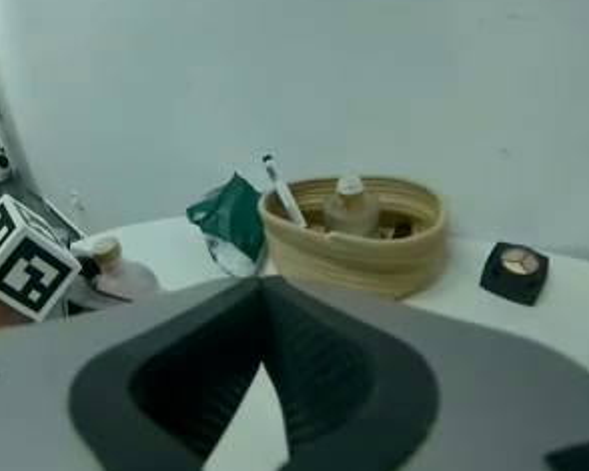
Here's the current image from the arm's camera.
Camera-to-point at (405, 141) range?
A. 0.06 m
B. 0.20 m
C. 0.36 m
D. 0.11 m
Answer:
C
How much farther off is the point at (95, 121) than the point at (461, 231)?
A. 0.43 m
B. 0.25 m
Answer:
A
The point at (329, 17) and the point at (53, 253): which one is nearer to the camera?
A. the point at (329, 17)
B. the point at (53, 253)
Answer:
B
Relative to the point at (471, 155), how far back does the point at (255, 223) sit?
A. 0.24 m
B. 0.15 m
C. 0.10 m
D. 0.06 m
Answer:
C
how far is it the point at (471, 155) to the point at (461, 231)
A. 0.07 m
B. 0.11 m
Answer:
B
